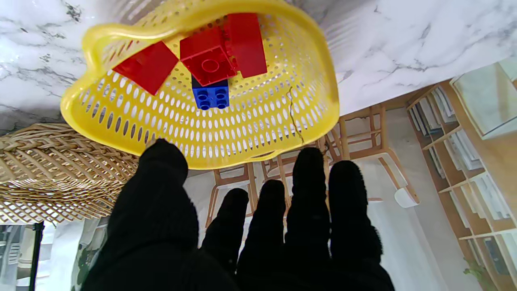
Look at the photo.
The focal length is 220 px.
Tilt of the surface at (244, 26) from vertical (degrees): 62
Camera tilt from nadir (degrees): 68
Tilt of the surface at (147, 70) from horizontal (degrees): 46
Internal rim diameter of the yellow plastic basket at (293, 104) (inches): 6.5
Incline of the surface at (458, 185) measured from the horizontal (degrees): 84
